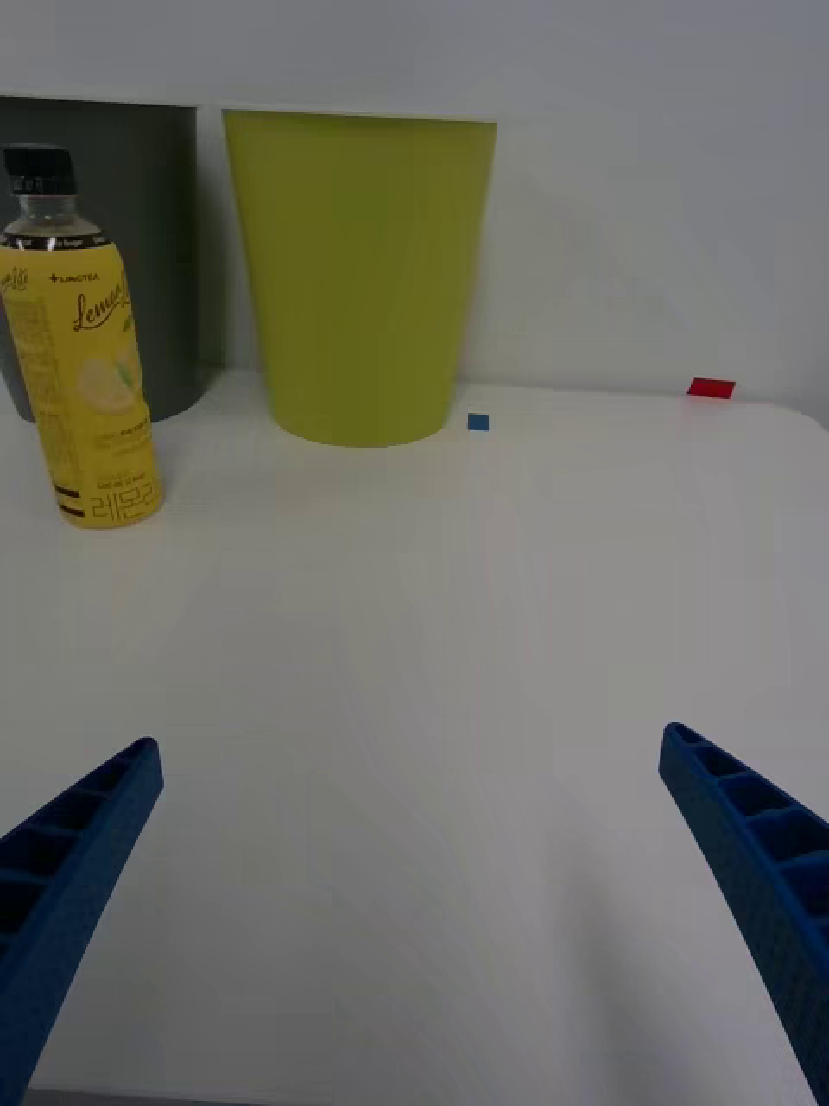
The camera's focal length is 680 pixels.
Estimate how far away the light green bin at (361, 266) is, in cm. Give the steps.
Physical size ≈ 22.5 cm
Opposite edges: (346, 445), (360, 117)
Apparent size = √((360 - 346)² + (445 - 117)²) = 328 px
Distance from the camera = focal length × physical size / apparent size = 680 × 22.5 / 328 = 46.6 cm
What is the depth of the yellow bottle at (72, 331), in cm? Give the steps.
Physical size ≈ 20.5 cm
Opposite edges: (35, 146), (111, 526)
Apparent size = √((111 - 35)² + (526 - 146)²) = 388 px
Distance from the camera = focal length × physical size / apparent size = 680 × 20.5 / 388 = 35.9 cm
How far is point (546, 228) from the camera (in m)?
0.60
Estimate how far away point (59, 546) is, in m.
0.41
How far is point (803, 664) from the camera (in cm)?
35.1
